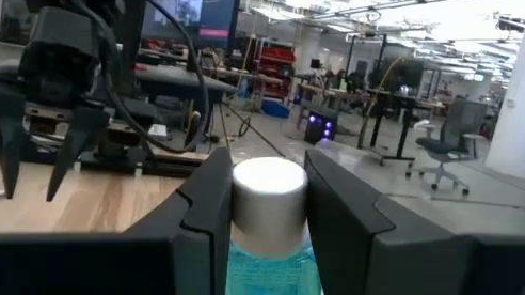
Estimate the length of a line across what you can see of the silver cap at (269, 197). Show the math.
Physical span ≈ 2.6 cm
Edge pixels: (268, 254), (270, 157)
Apparent span = √((270 - 268)² + (254 - 157)²) = 97 px
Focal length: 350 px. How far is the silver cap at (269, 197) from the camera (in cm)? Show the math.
Depth = focal length · physical span / apparent span = 350 · 2.6 / 97 = 9.4 cm
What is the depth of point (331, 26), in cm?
580.1
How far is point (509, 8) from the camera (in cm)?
511.2
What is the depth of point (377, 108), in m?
5.221
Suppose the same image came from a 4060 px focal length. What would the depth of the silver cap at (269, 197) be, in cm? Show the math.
Depth = focal length · physical span / apparent span = 4060 · 2.6 / 97 = 108.8 cm
